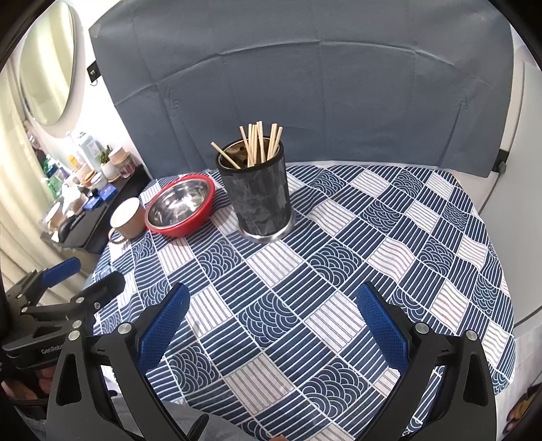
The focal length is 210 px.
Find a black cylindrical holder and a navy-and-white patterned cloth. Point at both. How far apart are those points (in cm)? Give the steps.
Black cylindrical holder: at (256, 190), depth: about 30.4 cm
Navy-and-white patterned cloth: at (273, 349), depth: about 26.3 cm
Gap in the image plane: about 23.1 cm
Depth gap = 30.4 - 26.3 = 4.1 cm
Straight-line distance = sqrt(gap in the image plane^2 + depth gap^2) = sqrt(23.1^2 + 4.1^2) = 23.5 cm
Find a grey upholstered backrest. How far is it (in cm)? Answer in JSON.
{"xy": [411, 81], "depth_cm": 29.4}
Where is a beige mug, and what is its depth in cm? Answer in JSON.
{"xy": [128, 216], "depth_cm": 42.2}
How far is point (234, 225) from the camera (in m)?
0.435
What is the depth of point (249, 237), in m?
0.402
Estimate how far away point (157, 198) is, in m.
0.462
